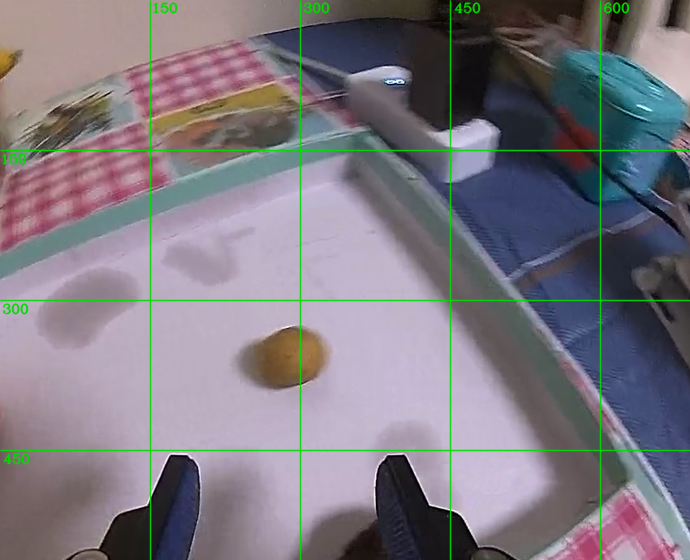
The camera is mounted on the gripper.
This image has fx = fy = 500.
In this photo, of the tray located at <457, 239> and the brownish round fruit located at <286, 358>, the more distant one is the tray.
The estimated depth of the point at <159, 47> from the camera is 45 centimetres.
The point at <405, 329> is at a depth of 23 centimetres.
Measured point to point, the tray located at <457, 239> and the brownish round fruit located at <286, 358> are 10 centimetres apart.
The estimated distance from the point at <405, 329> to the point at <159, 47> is 41 centimetres.
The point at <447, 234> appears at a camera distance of 24 centimetres.
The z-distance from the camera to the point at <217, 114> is 37 centimetres.
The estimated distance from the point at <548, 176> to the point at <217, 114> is 25 centimetres.
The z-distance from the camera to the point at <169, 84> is 41 centimetres.
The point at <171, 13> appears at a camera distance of 44 centimetres.
